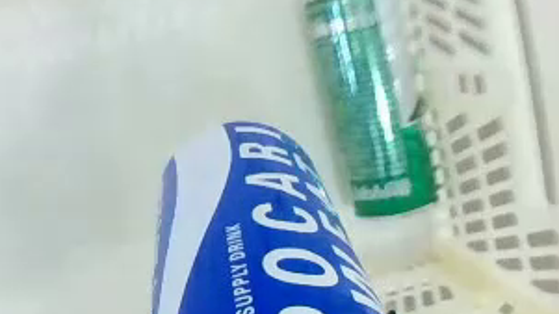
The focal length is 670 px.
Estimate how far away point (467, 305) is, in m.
0.34
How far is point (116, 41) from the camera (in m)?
0.38
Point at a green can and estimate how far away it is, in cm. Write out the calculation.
Pixel: (366, 73)
Opposite edges: (329, 109), (412, 87)
Apparent size = √((412 - 329)² + (109 - 87)²) = 86 px
Actual size ≈ 4.8 cm
Depth = focal length · actual size / apparent size = 670 · 4.8 / 86 = 37.4 cm
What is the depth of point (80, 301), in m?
0.41
